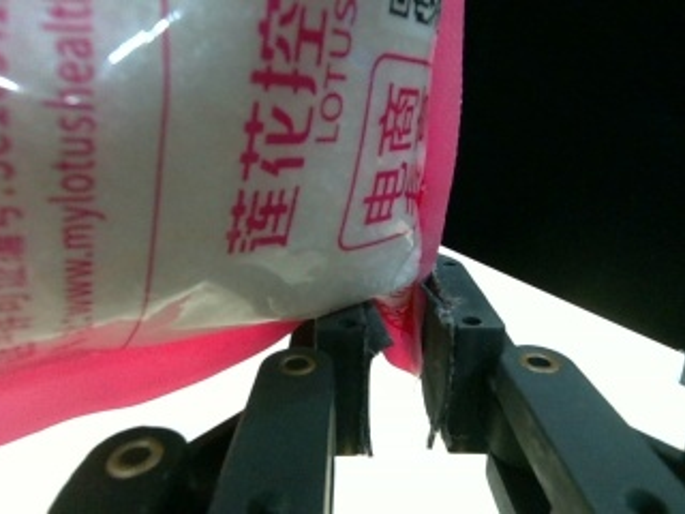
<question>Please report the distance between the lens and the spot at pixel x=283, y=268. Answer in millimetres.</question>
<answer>74</answer>
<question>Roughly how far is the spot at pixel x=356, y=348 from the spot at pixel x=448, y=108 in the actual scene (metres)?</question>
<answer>0.044</answer>
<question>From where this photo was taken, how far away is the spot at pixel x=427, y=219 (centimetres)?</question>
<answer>8.7</answer>
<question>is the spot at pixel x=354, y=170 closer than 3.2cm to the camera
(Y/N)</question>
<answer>N</answer>
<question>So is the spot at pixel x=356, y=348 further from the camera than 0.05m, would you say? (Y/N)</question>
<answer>Y</answer>
